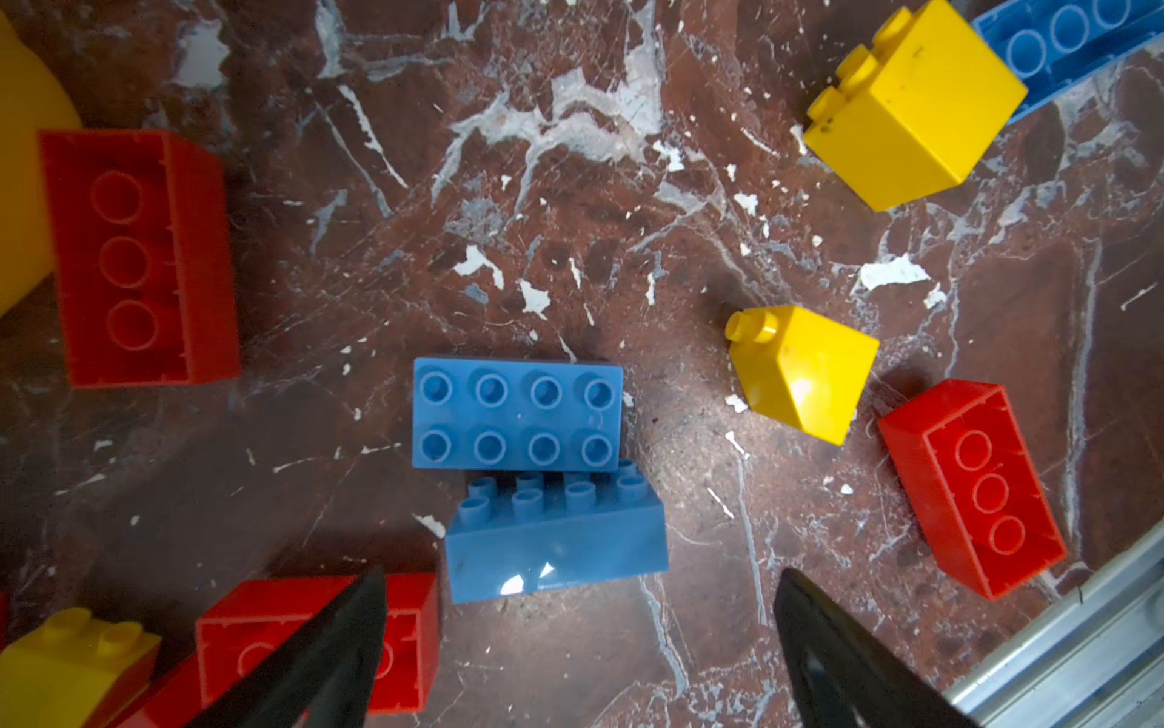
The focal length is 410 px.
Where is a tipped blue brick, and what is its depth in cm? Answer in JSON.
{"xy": [553, 542], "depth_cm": 11.8}
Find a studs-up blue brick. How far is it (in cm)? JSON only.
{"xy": [516, 413], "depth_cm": 12.5}
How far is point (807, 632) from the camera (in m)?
0.081
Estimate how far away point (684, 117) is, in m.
0.142
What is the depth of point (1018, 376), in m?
0.160
